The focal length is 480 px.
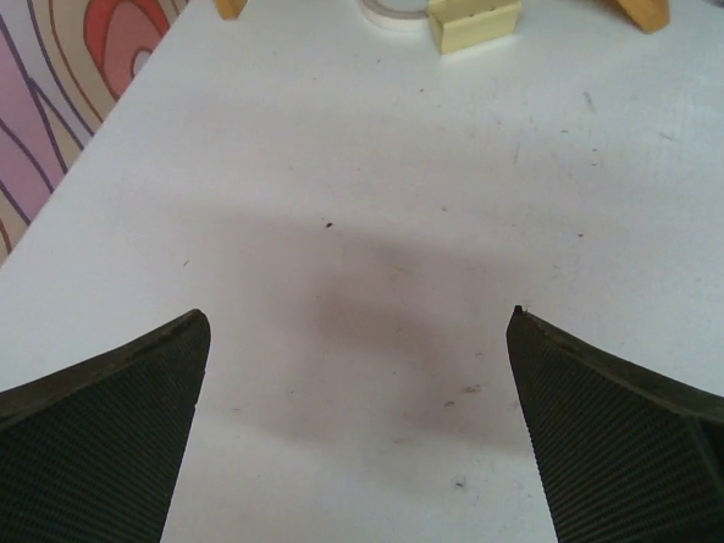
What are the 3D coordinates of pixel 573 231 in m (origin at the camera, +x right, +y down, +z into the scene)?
(0.105, -0.020, 0.237)

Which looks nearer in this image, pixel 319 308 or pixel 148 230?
pixel 319 308

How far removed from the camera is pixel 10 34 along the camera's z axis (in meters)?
0.31

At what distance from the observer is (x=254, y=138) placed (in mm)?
297

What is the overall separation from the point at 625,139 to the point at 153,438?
0.877ft

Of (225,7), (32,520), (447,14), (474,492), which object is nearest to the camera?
(32,520)

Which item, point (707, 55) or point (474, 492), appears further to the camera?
point (707, 55)

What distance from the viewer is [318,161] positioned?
281 mm

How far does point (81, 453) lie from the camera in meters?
0.08

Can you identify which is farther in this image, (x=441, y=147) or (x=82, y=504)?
(x=441, y=147)

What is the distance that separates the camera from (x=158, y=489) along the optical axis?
11.3cm

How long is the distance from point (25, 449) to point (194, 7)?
39.7cm

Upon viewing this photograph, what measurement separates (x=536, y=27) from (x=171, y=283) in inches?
11.00

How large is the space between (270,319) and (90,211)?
5.58 inches

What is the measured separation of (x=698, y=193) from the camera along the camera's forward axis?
0.779 feet

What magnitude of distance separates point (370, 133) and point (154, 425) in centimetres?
21.8

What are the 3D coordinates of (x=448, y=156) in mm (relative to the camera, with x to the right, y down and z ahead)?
(49, -65, 269)

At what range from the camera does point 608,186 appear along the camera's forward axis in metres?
0.25

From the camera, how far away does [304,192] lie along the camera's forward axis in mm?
271

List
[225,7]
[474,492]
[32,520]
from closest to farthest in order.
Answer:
1. [32,520]
2. [474,492]
3. [225,7]

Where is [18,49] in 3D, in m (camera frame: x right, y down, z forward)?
(-0.234, -0.151, 0.321)

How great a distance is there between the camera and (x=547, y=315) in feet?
0.71

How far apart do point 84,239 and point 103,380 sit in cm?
22.1
